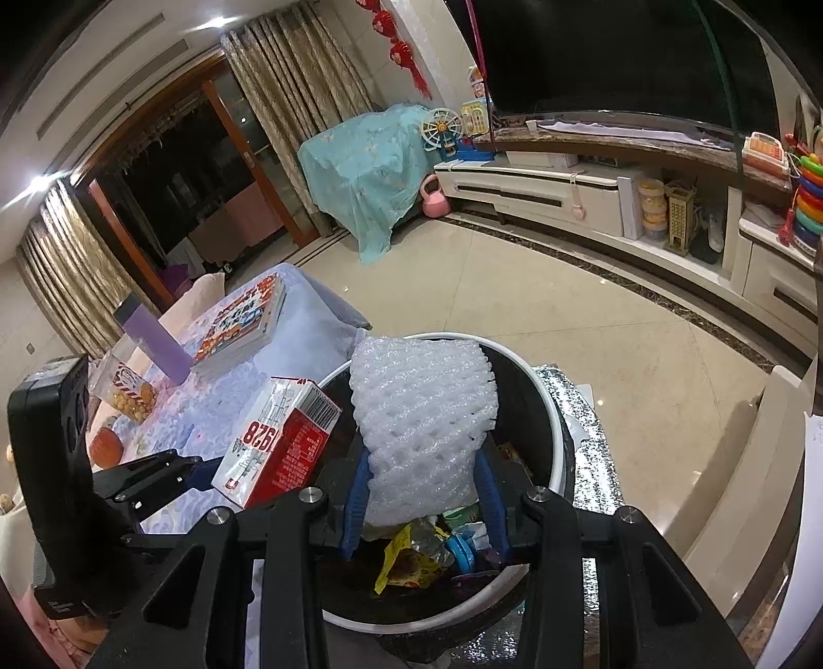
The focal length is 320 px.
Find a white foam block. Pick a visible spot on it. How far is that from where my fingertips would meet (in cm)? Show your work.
Where the fingertips would meet: pixel (421, 440), depth ≈ 12.9 cm
White foam block: pixel (424, 398), depth ≈ 12.0 cm
Forward = object depth − fingertip depth = 12.0 − 12.9 = -0.9 cm
Right of the fingertips ≈ 0.1 cm
Down from the fingertips ≈ -1.9 cm
Distance = √(forward² + right² + down²) = √((-0.9)² + 0.1² + (-1.9)²) = 2.1 cm
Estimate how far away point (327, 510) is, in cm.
7.5
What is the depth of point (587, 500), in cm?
35.5
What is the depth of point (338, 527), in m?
0.069
